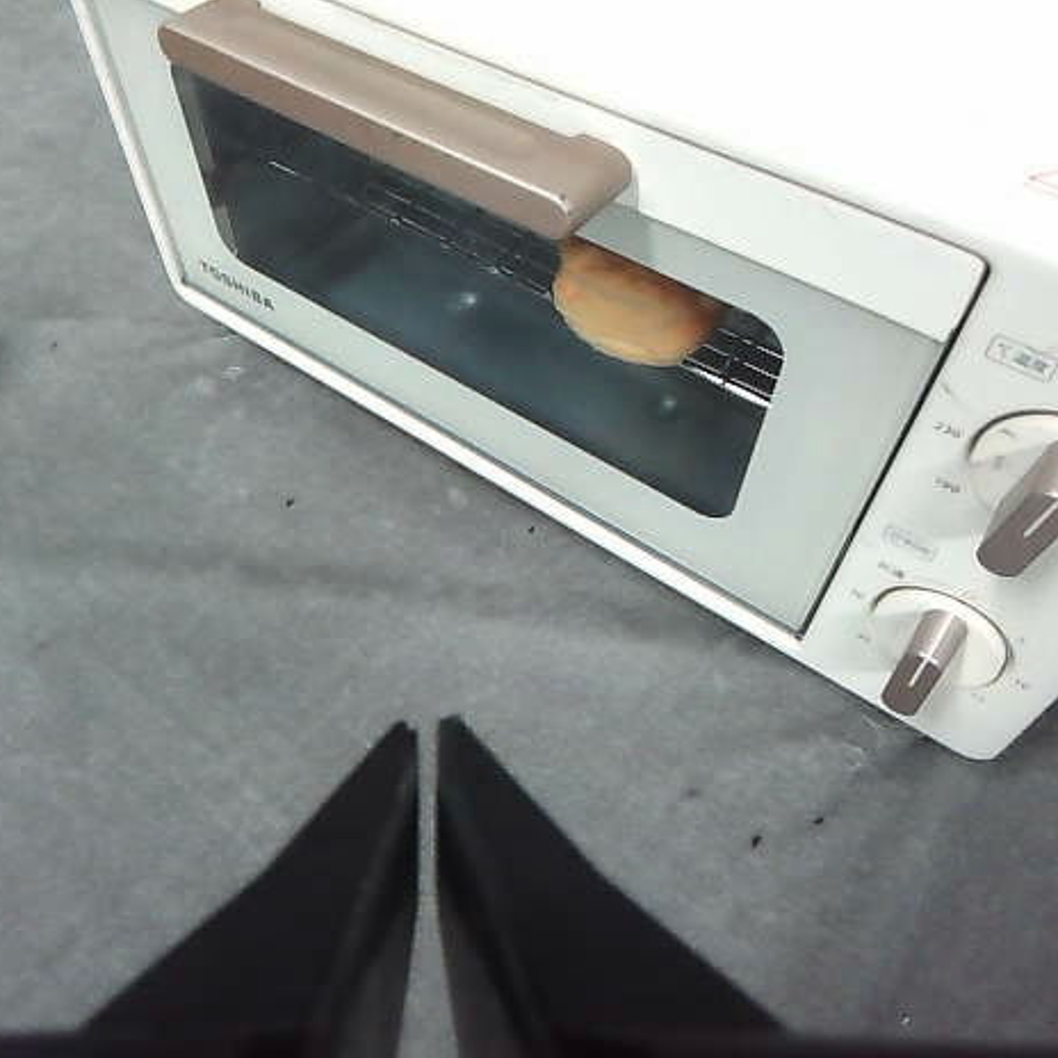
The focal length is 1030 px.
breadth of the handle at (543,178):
2.3 centimetres
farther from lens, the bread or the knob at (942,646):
the bread
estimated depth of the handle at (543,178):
23.0 centimetres
